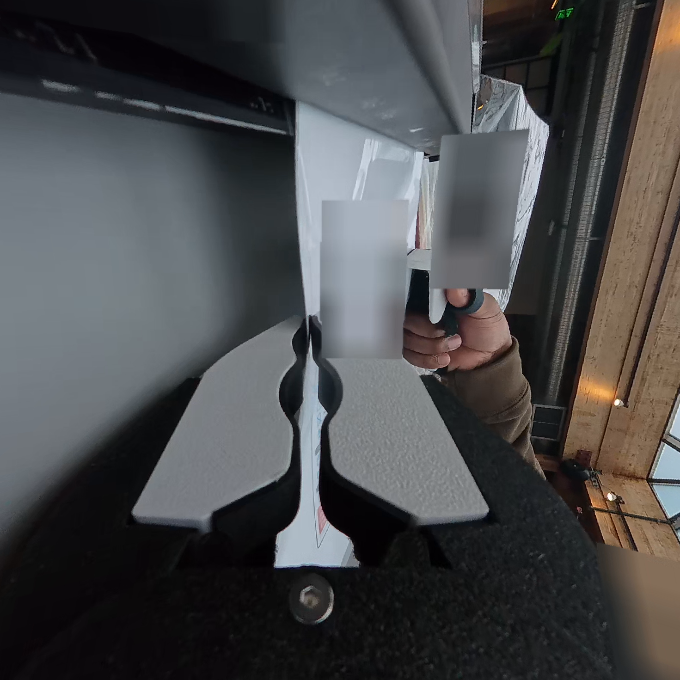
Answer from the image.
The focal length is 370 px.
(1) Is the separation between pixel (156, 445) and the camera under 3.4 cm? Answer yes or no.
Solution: No
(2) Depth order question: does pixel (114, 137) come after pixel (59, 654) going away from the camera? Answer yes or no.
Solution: Yes
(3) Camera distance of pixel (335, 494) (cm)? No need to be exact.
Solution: 7 cm
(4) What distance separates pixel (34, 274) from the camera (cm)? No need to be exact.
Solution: 6 cm
